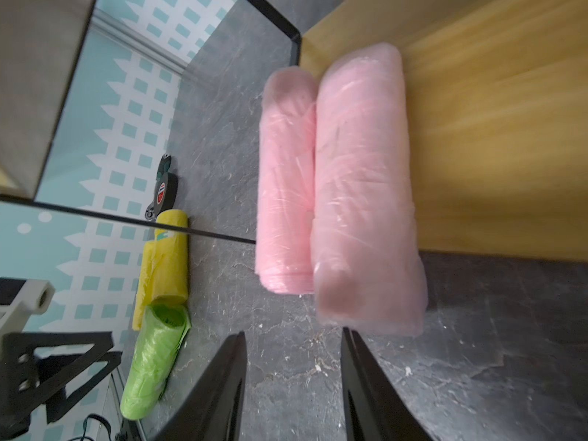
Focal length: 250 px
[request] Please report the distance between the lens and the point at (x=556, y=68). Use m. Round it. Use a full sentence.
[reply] The point at (x=556, y=68) appears at a camera distance of 0.10 meters.
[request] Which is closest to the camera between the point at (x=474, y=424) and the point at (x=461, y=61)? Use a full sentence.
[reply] Comparing the point at (x=474, y=424) and the point at (x=461, y=61), the smaller distance from the camera belongs to the point at (x=474, y=424).
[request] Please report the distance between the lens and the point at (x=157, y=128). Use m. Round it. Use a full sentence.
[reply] From where the picture was taken, the point at (x=157, y=128) is about 0.67 meters away.
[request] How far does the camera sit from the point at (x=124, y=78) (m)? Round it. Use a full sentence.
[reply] From the lens, the point at (x=124, y=78) is about 0.62 meters away.
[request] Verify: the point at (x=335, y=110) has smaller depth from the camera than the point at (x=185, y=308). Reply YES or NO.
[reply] YES
